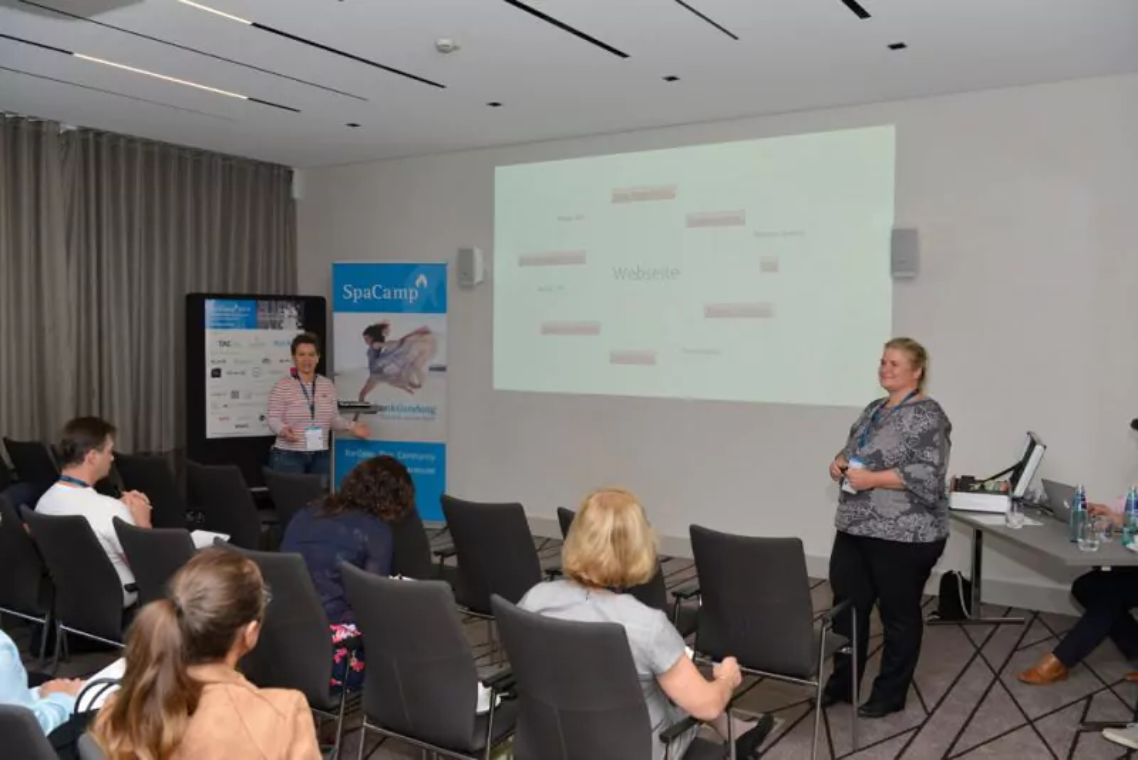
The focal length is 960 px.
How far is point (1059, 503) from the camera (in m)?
4.688
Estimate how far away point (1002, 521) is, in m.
4.650
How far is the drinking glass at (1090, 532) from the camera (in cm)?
409.8
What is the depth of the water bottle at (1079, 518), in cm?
417.6
